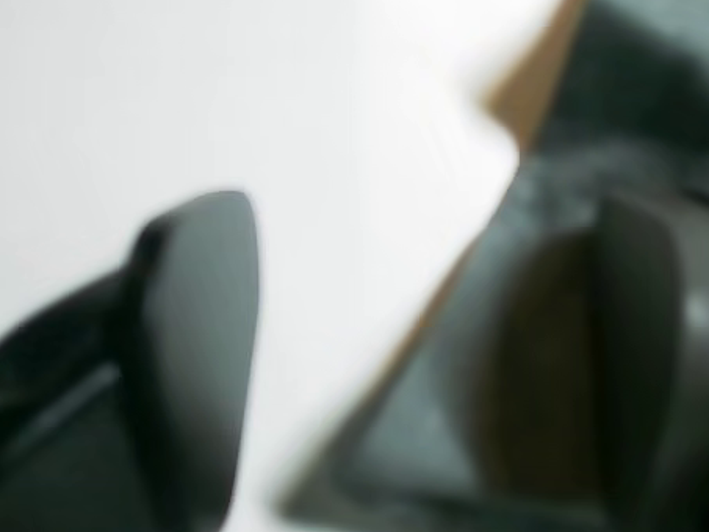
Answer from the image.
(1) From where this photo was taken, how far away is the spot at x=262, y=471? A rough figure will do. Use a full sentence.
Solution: The spot at x=262, y=471 has a depth from the camera of 13 cm.
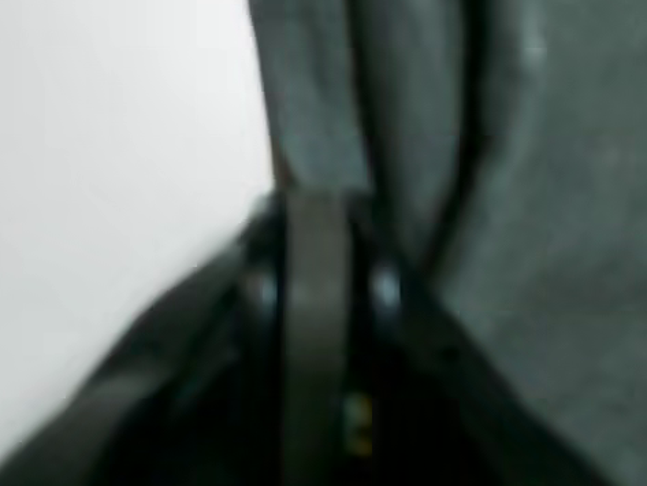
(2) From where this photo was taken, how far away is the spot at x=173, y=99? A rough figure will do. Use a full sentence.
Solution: The spot at x=173, y=99 has a depth from the camera of 12 cm.
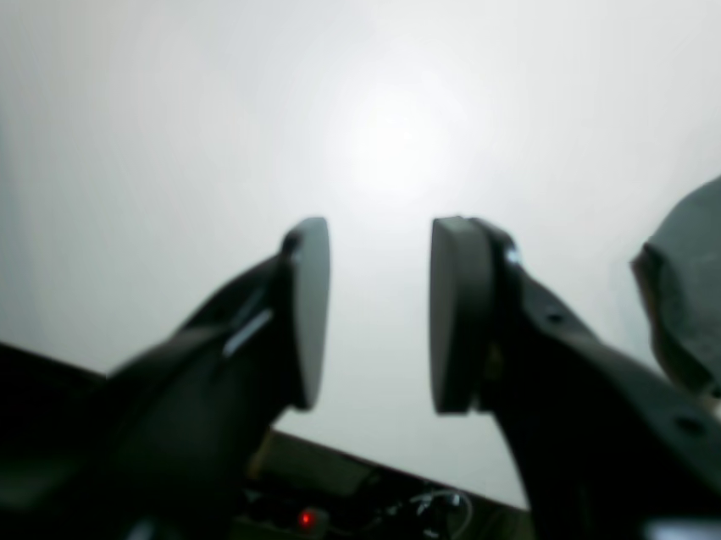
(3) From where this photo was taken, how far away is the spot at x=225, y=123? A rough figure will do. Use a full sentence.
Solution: The spot at x=225, y=123 has a depth from the camera of 25 cm.
